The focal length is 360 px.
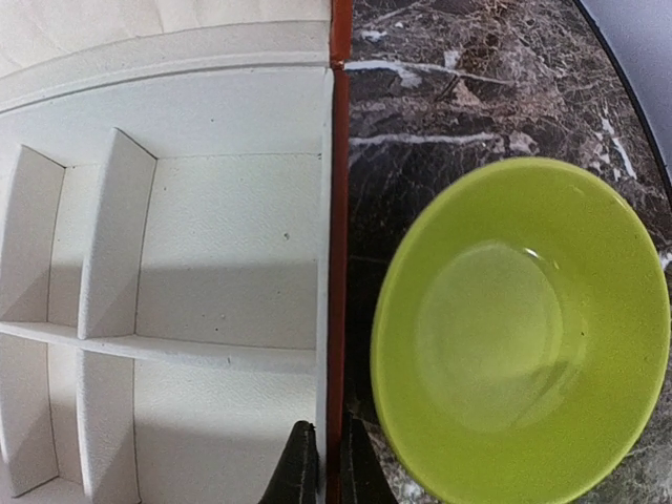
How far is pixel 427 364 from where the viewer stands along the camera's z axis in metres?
0.128

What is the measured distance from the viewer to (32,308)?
124 mm

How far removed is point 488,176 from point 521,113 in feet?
0.299

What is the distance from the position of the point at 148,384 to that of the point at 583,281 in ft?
0.598

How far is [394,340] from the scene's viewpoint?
3.92 inches

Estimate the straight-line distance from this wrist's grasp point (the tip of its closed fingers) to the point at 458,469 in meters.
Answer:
0.045

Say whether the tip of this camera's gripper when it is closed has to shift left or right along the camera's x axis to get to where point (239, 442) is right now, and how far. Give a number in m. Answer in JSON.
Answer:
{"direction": "left", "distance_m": 0.034}

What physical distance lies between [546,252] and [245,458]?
145mm

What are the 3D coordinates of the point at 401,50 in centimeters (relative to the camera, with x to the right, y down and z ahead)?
(3.8, -10.2, 15.9)

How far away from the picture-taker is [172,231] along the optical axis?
13.8cm

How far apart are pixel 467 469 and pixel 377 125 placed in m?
0.141

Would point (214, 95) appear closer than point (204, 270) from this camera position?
Yes

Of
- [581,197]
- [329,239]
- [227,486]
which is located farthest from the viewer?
[227,486]

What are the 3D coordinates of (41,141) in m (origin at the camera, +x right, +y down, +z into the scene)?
(-0.122, -0.048, 0.116)

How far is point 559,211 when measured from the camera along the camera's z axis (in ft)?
0.356

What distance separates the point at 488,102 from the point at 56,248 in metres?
0.220

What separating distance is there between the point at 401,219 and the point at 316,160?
0.139 feet

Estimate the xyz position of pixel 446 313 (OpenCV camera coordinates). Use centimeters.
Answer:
(4.6, 2.3, 13.1)

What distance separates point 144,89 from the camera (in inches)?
3.77

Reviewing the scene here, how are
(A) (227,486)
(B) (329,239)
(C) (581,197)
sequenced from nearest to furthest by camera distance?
(B) (329,239)
(C) (581,197)
(A) (227,486)

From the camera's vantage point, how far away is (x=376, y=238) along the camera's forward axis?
145 millimetres

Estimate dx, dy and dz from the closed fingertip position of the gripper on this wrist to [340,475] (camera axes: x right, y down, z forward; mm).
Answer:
(3, -2, -23)

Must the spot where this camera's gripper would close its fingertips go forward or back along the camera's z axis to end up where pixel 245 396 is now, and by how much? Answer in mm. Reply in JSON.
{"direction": "forward", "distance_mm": 34}

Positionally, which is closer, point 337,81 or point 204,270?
point 337,81

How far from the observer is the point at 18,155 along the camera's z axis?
4.50 inches

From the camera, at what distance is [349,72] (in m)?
0.157

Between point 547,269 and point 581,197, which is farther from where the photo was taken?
point 547,269
